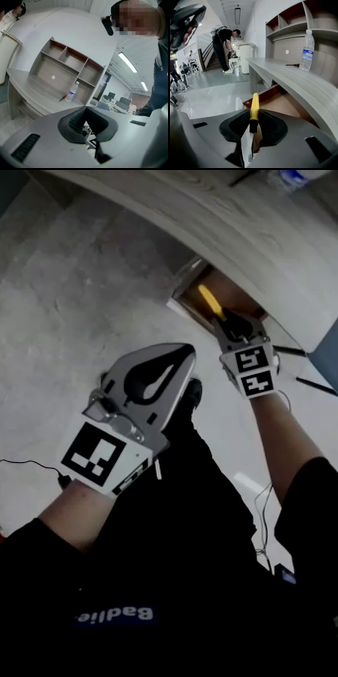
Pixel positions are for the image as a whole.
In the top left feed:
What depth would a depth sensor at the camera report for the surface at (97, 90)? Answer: 353.4 cm
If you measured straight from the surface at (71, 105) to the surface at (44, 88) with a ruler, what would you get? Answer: 31.9 cm
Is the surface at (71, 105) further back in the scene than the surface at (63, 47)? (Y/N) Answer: N
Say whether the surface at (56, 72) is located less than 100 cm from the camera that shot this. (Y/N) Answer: Y
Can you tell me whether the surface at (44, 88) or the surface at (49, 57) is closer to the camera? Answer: The surface at (44, 88)
